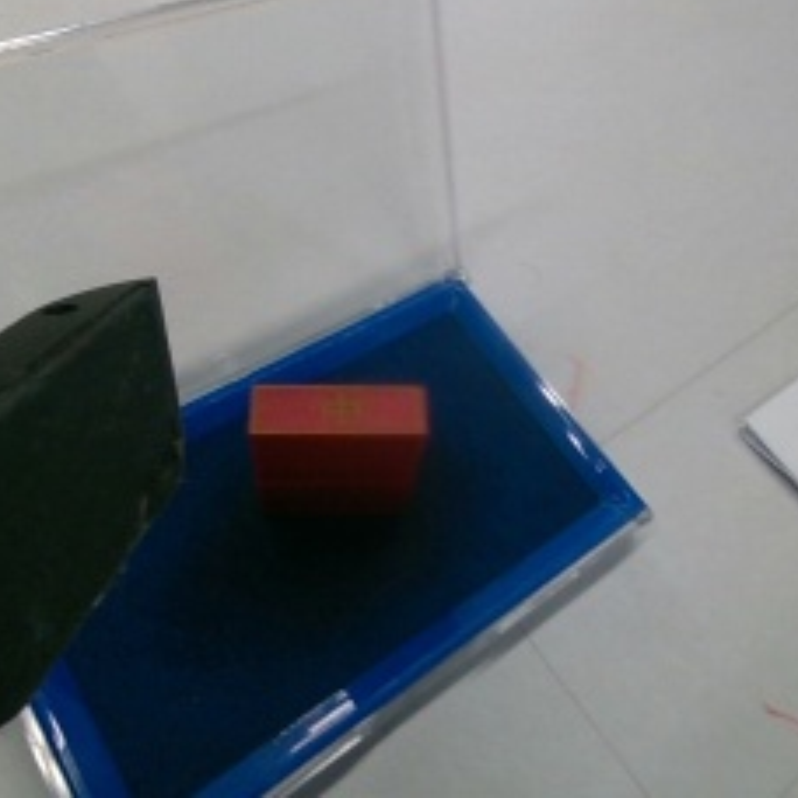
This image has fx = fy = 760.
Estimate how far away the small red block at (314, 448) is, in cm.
13.9
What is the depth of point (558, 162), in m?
0.270
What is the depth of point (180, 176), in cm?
23.2
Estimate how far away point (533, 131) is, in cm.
27.5
